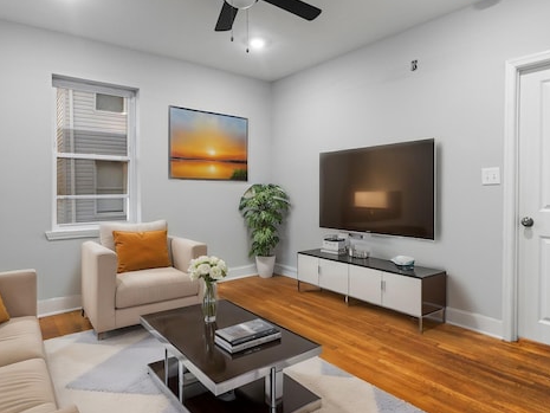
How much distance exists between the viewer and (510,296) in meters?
2.84

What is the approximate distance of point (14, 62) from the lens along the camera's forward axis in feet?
11.1

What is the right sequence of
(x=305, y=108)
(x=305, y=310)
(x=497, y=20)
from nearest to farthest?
(x=497, y=20), (x=305, y=310), (x=305, y=108)

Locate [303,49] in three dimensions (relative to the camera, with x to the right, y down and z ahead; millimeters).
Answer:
(314, -1738, 4000)

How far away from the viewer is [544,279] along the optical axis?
2.74 metres

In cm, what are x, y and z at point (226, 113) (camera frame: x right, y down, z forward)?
(-63, -122, 477)

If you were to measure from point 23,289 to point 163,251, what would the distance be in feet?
4.06

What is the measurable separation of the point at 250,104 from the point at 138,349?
342 centimetres

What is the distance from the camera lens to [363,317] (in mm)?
3376

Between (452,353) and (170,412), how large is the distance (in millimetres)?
1955

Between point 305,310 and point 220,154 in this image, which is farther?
point 220,154

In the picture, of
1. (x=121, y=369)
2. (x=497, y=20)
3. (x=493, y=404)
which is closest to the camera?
(x=493, y=404)

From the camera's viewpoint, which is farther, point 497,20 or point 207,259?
point 497,20

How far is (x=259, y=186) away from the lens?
16.4 feet

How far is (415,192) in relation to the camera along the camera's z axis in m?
3.35

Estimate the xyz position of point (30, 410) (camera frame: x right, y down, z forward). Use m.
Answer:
(-0.86, 0.71, 1.32)

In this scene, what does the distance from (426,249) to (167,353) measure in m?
2.42

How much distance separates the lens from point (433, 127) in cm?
331

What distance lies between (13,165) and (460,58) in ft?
13.5

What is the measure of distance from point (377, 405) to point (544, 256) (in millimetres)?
1791

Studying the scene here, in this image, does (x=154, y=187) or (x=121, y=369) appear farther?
(x=154, y=187)

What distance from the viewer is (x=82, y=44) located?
3702 millimetres

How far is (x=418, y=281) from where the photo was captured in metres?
3.02
